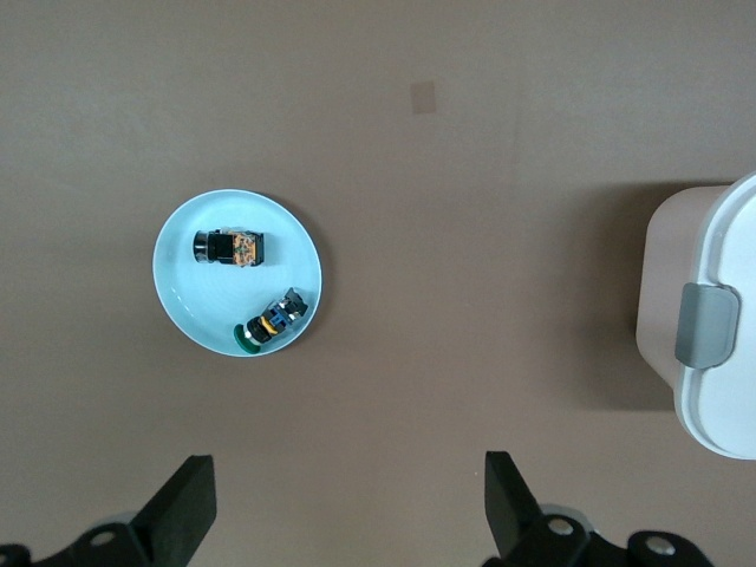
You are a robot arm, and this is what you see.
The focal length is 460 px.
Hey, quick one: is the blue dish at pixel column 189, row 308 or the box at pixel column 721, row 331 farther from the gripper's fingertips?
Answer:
blue dish
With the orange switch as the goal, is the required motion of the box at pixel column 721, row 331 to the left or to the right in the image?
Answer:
left
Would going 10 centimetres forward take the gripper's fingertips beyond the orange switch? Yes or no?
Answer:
no
